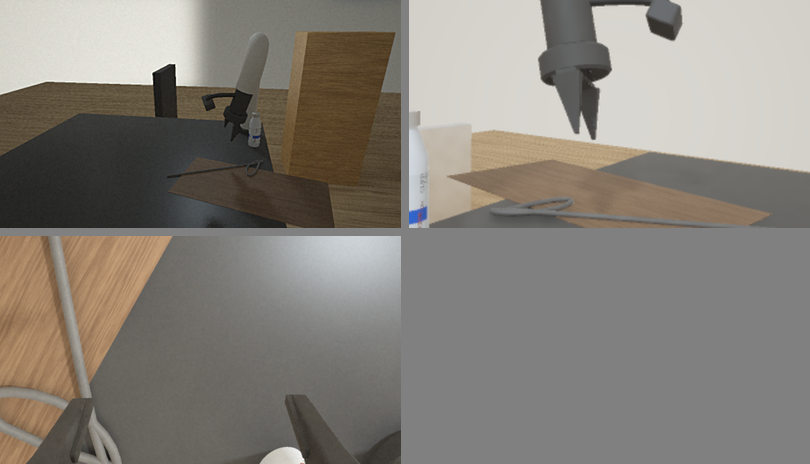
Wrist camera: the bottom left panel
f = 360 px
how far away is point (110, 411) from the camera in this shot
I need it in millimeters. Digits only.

246

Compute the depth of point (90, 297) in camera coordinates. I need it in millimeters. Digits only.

212

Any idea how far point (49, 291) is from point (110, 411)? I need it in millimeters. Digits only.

91

